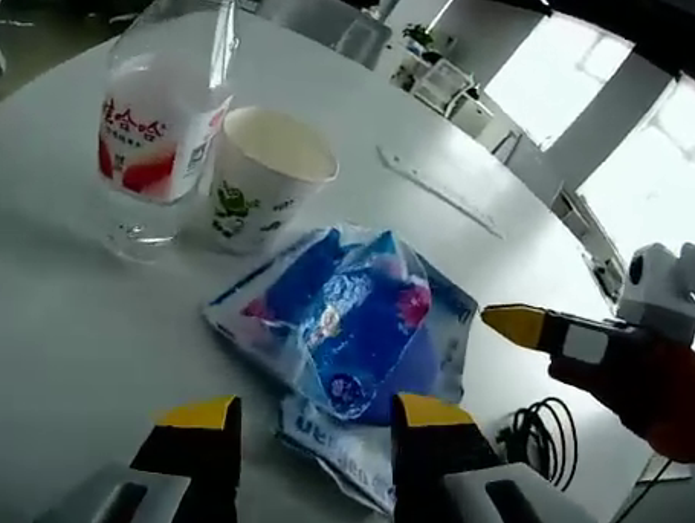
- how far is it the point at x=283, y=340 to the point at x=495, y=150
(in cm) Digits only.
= 368.7
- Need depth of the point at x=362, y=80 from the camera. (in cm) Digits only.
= 70.9
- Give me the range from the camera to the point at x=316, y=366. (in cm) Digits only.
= 16.6
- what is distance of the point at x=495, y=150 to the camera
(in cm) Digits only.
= 318.0
